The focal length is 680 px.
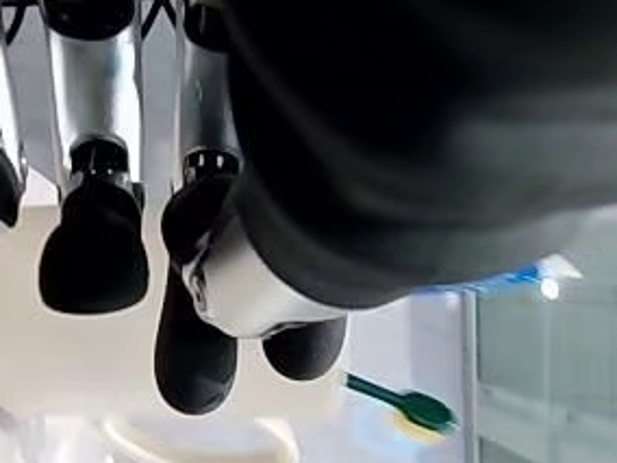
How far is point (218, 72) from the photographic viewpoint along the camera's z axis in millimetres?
131

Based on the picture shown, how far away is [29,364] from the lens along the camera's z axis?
22.8 centimetres

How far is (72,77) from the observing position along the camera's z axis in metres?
0.148

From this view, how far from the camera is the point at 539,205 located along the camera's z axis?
0.224ft

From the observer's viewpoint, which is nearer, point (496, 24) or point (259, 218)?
point (496, 24)

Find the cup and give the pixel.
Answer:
(11, 372)

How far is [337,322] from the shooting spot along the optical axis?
12.3cm

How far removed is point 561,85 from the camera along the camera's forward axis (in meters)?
0.058

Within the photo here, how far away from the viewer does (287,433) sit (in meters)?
0.259

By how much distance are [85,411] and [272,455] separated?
0.076 meters

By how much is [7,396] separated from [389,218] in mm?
209

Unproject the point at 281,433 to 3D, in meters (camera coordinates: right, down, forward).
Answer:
(-0.010, 0.079, 0.258)

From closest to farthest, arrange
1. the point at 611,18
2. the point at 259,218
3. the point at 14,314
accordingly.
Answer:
the point at 611,18, the point at 259,218, the point at 14,314

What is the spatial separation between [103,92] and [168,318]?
0.192 feet

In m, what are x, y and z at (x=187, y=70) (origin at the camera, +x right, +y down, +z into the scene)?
(-0.024, -0.031, 0.135)

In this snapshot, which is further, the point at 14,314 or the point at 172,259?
the point at 14,314

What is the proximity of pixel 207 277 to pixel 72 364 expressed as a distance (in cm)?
15.1

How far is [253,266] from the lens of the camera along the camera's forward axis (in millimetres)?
90
